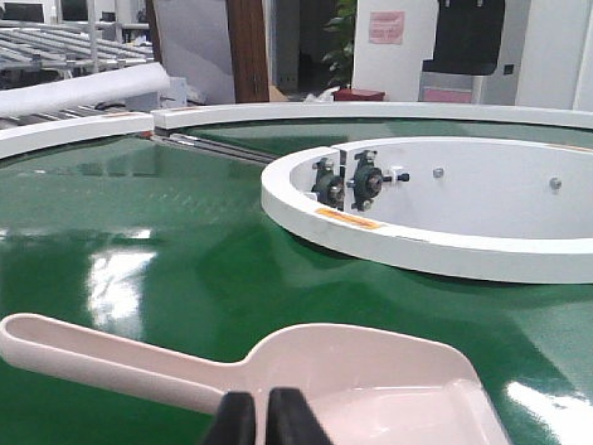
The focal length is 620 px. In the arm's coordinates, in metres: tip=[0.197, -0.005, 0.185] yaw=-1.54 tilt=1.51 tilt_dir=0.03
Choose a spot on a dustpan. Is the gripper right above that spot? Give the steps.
Dustpan: at (406, 416)
Where the gripper would land: below the image
Gap right in the image ~ 0.091 m
Gap up in the image ~ 0.218 m
Image right, in the arm's axes = (cos(yaw), sin(yaw)) = (cos(-1.54), sin(-1.54)) = (0.031, -1.000)
Image up, in the arm's axes = (-sin(yaw), cos(yaw)) = (1.000, 0.031)
Move = gap right * image right + gap up * image up = 0.091 * (0.031, -1.000) + 0.218 * (1.000, 0.031) = (0.221, -0.084) m
Target = tip + move = (0.197, -0.005) + (0.221, -0.084) = (0.418, -0.089) m
Length of the move = sqrt(0.221**2 + (-0.084)**2) = 0.236 m
Lined up (within 0.02 m)? 0.236 >= 0.02, so no
